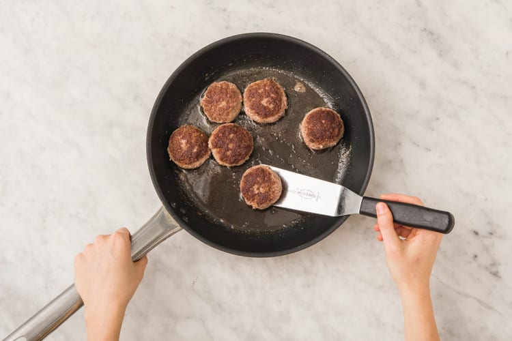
Q: Looking at the browned meat patty at (231, 144), how wide is it in centimeters?
A: Around 5.6 centimeters
Q: Looking at the pan rim, how wide is it in centimeters?
A: Around 28.3 centimeters
Q: Looking at the black spatula handle at (411, 215), how wide is it in centimeters?
A: Around 2.4 centimeters
Q: Looking at the black frying pan at (272, 144), how wide is it in centimeters?
A: Around 30.0 centimeters
Q: What's the range from the camera to the pan rim in centimeters?
A: Around 77.4 centimeters
Q: Let me know the length of the metal spatula. Measure in centimeters.
A: Around 24.0 centimeters
